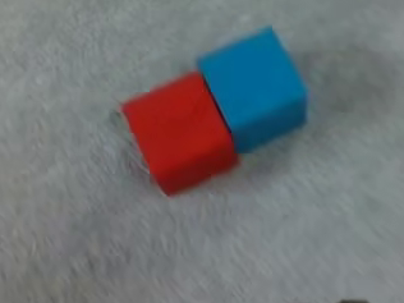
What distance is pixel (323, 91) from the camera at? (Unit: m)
0.392 metres

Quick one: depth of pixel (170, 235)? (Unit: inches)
15.0 inches

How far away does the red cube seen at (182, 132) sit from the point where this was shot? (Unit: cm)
35.2 centimetres

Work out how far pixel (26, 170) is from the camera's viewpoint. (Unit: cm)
39.8 centimetres

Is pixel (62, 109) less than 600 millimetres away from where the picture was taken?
Yes

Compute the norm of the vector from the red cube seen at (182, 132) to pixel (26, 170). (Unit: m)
0.091 metres

